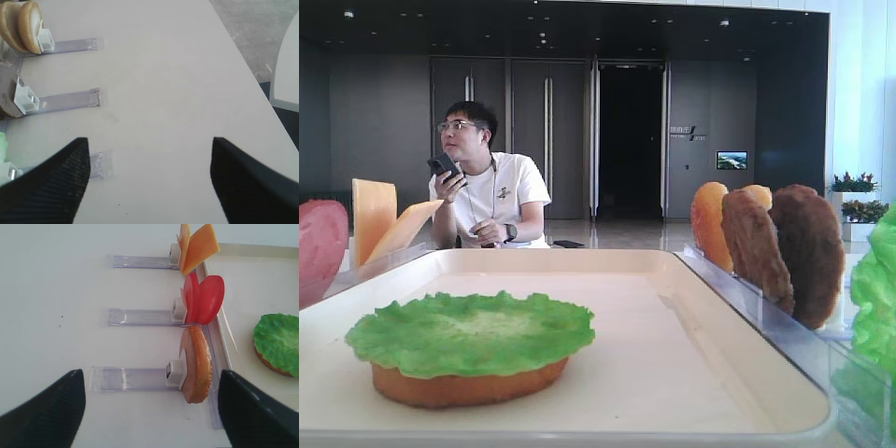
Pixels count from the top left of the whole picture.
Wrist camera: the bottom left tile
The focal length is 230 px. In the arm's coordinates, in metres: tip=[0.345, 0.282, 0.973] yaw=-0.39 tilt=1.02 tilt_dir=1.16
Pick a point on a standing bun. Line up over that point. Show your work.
Standing bun: pixel (196, 364)
Spot straight below the gripper: (145, 447)
Error right in the picture ≈ 0.053 m
Error up in the picture ≈ 0.066 m
Picture right, in the arm's axes = (cos(yaw), sin(yaw)) = (cos(-0.39), sin(-0.39)) = (0.925, -0.380)
Picture up, in the arm's axes = (-sin(yaw), cos(yaw)) = (0.380, 0.925)
Move = error right × picture right + error up × picture up = 0.053 × (0.925, -0.380) + 0.066 × (0.380, 0.925) = (0.074, 0.041) m
New position = tip + move = (0.345, 0.282) + (0.074, 0.041) = (0.419, 0.323) m
Distance to move = √(0.074² + 0.041²) = 0.085 m
Already lined up (within 0.02 m)? 0.085 ≥ 0.02, so no
